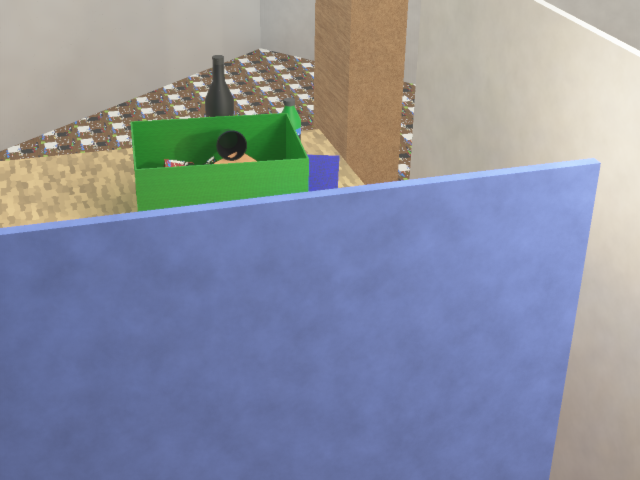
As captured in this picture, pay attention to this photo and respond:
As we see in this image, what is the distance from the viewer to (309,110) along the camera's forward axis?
217.38 inches

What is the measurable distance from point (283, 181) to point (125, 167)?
556 millimetres

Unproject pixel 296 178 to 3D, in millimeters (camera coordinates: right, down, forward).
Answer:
(-55, -144, 2339)

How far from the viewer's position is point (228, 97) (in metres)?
2.59

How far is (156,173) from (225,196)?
17.0 cm

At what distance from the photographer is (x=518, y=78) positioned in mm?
2369

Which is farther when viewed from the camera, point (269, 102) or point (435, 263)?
point (269, 102)

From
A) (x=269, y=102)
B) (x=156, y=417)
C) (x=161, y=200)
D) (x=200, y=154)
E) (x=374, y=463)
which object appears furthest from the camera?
(x=269, y=102)

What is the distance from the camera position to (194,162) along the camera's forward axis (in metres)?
2.59

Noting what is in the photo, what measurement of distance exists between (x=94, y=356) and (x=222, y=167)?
3.047ft

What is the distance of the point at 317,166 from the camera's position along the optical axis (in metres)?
2.70

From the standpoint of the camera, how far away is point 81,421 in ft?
4.83

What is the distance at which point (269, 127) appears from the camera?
258.5cm

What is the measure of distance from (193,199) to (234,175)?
4.36 inches

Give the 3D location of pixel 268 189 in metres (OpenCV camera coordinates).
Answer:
(-0.121, -0.118, 2.338)

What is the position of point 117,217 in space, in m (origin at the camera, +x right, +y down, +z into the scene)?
(-0.274, -0.030, 1.350)

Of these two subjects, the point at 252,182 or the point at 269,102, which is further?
the point at 269,102

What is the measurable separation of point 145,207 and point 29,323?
0.94 meters

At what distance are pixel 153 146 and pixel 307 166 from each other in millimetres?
456

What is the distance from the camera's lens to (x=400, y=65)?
4070 millimetres

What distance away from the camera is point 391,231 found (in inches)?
58.35

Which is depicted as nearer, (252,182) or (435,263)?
(435,263)

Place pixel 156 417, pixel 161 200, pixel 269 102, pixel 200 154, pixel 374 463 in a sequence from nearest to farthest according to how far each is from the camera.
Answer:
1. pixel 156 417
2. pixel 374 463
3. pixel 161 200
4. pixel 200 154
5. pixel 269 102
